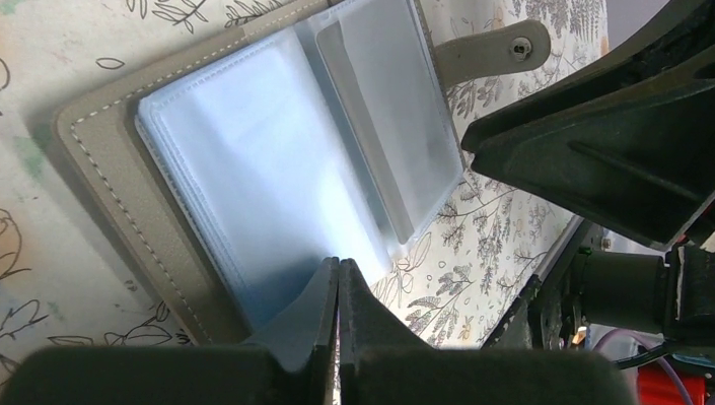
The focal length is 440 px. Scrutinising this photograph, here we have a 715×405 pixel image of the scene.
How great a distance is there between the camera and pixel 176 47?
11.4 cm

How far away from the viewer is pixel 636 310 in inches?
13.12

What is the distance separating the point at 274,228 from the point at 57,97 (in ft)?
0.202

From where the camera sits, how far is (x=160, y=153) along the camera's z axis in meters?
0.099

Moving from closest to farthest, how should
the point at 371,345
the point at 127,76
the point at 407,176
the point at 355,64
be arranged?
the point at 371,345 < the point at 127,76 < the point at 355,64 < the point at 407,176

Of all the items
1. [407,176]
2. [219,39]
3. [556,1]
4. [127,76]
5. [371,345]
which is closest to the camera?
[371,345]

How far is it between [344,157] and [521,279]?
0.211 meters

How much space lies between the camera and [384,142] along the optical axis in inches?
6.47

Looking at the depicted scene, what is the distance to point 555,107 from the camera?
18.8 centimetres

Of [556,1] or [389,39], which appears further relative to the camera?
[556,1]

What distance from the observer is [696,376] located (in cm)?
64.3

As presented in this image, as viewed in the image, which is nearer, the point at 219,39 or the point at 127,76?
the point at 127,76

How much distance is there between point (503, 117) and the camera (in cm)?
19.0

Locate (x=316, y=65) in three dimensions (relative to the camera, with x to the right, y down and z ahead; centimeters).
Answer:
(-1.3, -4.3, 13.9)

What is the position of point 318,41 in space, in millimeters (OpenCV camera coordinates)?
(-12, -51, 139)

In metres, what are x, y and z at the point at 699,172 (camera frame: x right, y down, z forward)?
(0.123, -0.011, 0.160)

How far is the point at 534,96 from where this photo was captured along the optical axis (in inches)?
7.45

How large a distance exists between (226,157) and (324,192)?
38 mm

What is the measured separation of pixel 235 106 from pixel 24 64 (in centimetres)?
4.6

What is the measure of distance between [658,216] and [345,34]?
0.450 ft

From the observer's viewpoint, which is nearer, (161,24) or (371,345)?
(371,345)

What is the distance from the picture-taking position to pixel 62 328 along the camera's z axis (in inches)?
3.68

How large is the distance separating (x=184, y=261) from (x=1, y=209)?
0.127 ft
